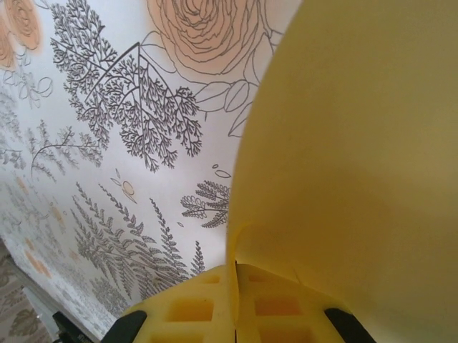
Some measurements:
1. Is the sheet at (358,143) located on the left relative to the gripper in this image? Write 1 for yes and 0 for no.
0
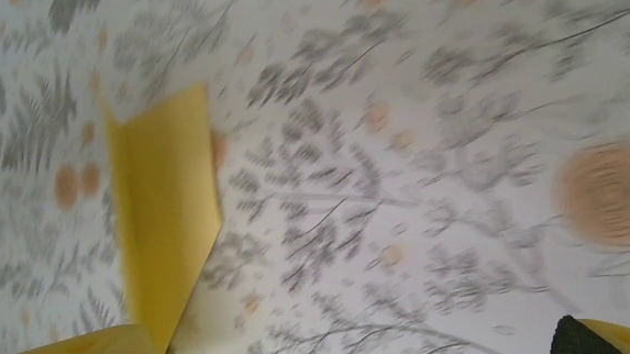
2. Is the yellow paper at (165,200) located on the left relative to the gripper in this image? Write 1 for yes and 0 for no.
1
